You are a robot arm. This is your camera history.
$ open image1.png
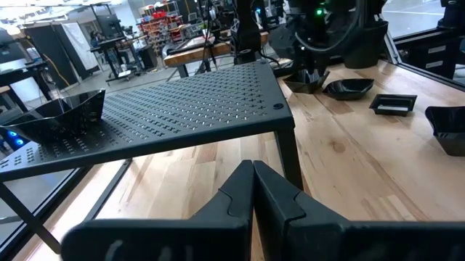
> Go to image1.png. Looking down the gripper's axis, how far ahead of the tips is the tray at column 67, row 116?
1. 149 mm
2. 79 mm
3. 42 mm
1. 149 mm
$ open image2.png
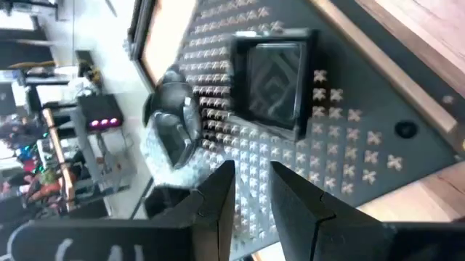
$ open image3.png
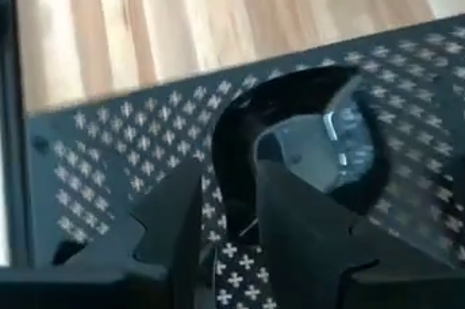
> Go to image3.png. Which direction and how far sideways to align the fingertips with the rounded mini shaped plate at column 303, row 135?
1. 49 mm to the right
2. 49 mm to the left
1. 49 mm to the right
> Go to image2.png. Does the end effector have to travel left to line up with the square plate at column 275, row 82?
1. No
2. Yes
1. No
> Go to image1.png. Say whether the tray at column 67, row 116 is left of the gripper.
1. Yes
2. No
1. Yes
